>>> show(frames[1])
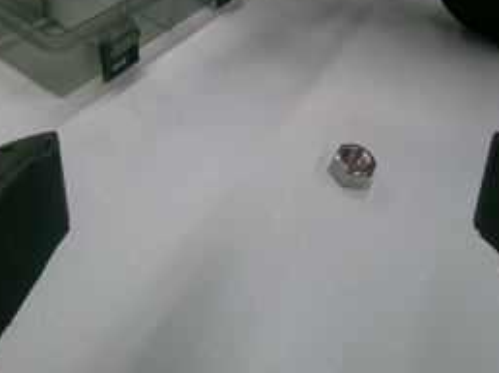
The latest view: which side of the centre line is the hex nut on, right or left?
right
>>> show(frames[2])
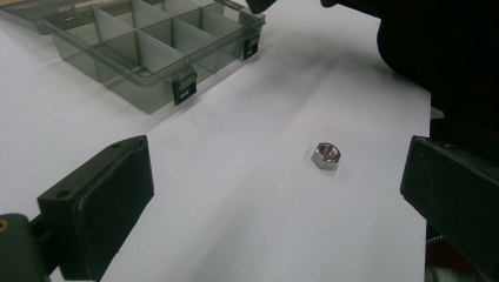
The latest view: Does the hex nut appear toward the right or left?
right
